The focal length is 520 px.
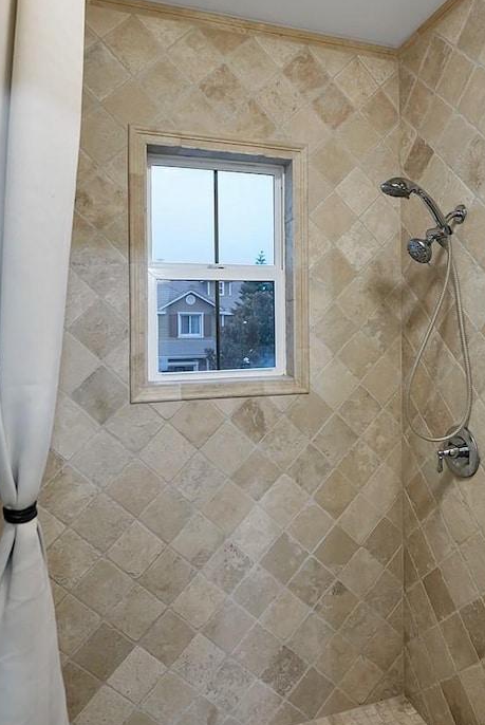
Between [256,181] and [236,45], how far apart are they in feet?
1.50

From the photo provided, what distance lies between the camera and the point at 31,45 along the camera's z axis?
0.78 m

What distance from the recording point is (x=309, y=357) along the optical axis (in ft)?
5.97

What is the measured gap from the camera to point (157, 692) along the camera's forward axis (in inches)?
69.4

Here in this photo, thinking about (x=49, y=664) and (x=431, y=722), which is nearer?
(x=49, y=664)

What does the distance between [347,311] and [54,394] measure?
1.20 m

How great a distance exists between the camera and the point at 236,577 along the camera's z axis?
1.81 m

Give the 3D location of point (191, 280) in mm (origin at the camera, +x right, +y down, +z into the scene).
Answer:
(-178, -295, 1837)

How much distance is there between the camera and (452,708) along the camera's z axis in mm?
1728

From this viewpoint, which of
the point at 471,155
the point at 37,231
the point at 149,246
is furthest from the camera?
the point at 149,246

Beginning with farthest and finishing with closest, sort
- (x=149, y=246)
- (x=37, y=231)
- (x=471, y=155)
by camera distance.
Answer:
(x=149, y=246)
(x=471, y=155)
(x=37, y=231)

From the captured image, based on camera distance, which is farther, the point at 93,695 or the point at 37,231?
the point at 93,695

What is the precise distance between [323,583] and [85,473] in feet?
3.00

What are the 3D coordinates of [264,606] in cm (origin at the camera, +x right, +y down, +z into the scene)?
(8, 82, 184)

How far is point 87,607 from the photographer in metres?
1.69

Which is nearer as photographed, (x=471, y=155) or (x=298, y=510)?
(x=471, y=155)

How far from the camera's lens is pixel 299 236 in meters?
1.79

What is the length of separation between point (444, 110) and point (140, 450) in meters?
1.49

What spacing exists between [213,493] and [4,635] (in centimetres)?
92

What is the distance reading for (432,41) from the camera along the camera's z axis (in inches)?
64.4

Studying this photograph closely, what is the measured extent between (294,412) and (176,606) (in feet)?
2.37

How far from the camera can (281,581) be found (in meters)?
1.85

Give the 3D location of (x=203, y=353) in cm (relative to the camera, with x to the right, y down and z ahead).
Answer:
(-14, -4, 187)
